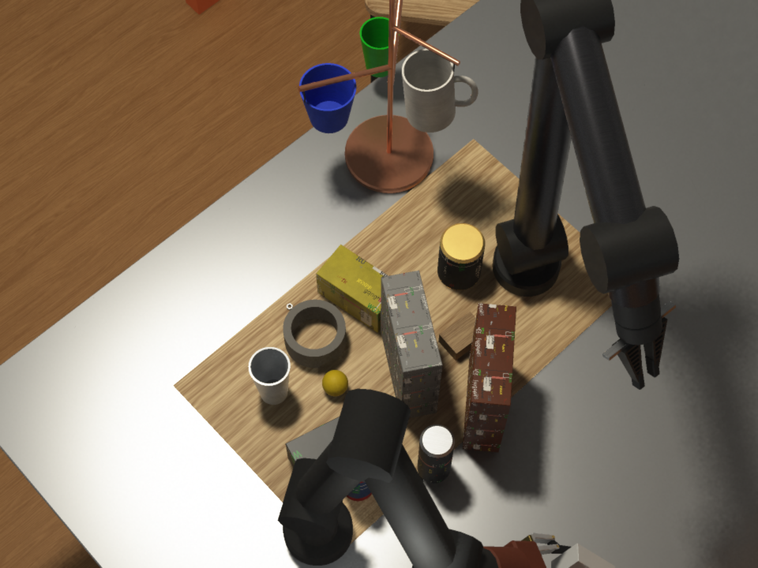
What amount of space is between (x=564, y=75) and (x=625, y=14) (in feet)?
2.969

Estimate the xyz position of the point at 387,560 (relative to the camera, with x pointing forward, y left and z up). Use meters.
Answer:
(2.085, -0.013, -0.428)

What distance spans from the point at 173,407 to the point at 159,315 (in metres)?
0.167

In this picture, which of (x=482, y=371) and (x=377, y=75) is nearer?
(x=482, y=371)

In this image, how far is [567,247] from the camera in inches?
86.27

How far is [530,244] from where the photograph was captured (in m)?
2.167

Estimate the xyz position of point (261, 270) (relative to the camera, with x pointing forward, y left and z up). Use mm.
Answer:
(2303, 200, 22)

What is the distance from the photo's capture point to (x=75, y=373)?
2.219 m

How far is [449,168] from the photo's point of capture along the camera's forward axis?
2391 mm

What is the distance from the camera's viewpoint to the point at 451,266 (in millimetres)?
2211

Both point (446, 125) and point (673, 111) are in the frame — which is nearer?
point (446, 125)

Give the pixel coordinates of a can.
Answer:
[435, 454]

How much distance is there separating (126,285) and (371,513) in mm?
577

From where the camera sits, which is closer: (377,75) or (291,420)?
(291,420)

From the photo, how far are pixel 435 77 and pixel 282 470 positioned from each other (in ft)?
2.196

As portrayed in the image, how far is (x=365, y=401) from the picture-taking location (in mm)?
1617

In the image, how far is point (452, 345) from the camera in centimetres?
220.9

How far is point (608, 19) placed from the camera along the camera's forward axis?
170.5 centimetres
